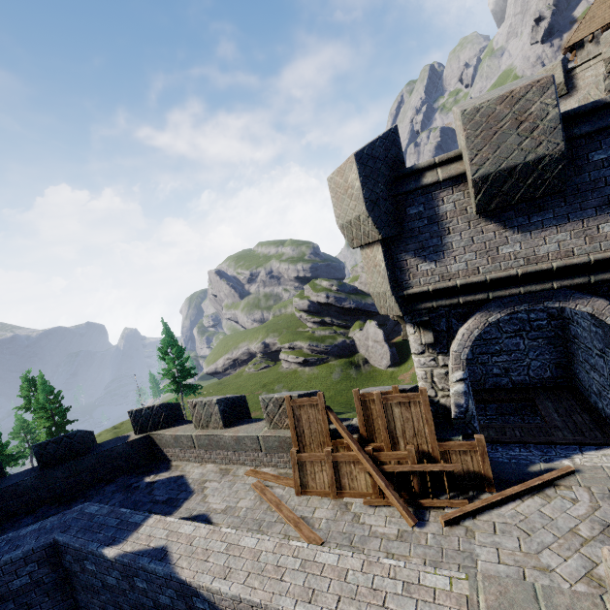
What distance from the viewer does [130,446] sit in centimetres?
1104

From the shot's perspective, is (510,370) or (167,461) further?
(167,461)

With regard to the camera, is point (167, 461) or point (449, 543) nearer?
point (449, 543)

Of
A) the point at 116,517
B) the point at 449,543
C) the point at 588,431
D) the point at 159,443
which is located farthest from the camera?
the point at 159,443

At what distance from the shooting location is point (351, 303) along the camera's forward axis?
6251 centimetres

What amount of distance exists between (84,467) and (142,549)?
6.54m

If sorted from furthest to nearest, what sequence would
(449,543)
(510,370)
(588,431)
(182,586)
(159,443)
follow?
(159,443), (510,370), (588,431), (449,543), (182,586)

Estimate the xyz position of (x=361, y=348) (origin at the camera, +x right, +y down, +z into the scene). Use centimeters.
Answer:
(1096, 844, 6044)

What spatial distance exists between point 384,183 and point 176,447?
10573 mm

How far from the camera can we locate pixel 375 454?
7.14m

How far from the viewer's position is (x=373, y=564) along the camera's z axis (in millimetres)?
4483

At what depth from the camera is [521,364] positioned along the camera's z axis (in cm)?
1011

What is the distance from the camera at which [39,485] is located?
10.1m

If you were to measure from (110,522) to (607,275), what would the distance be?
11054 millimetres

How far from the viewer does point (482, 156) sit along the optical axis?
17.7 feet

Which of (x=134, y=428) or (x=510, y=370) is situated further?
(x=134, y=428)

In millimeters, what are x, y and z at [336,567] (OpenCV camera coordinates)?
(457, 3854, 4577)

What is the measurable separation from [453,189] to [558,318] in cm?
641

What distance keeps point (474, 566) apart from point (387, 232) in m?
6.07

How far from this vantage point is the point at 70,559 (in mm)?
6660

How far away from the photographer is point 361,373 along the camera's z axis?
181 ft

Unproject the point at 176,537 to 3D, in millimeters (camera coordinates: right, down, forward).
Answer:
(-2452, 4422, 5924)

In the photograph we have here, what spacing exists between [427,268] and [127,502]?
10573 mm
